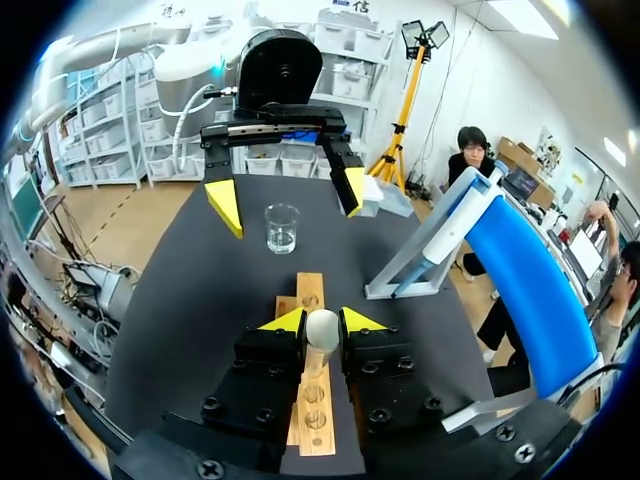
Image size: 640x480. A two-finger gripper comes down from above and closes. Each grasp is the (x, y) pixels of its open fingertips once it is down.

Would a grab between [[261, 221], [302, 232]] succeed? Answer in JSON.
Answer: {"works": true}

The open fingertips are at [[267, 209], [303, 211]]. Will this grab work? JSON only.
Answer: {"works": false, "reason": "misses"}

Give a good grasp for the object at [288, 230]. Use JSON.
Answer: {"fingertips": [[260, 226], [302, 226]]}

